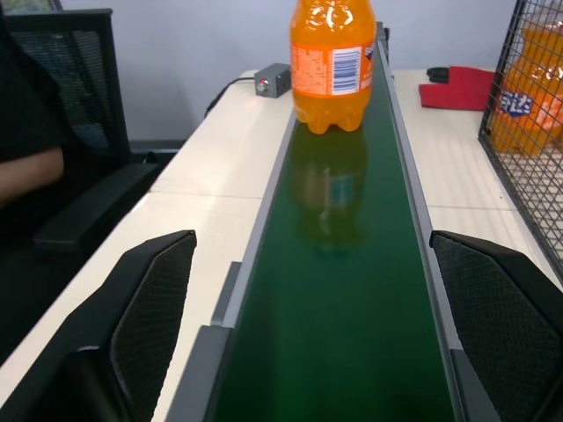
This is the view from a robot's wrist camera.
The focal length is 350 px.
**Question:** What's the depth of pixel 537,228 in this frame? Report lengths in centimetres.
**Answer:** Maybe 28.0 centimetres.

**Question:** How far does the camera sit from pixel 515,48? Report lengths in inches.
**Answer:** Estimated at 13.0 inches.

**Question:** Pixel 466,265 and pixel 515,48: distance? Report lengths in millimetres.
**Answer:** 351 millimetres

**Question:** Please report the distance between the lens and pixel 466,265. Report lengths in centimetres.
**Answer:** It's 8.4 centimetres away.

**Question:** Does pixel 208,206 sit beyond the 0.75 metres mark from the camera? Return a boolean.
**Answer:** false

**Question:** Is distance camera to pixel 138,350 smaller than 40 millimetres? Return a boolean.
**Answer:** false

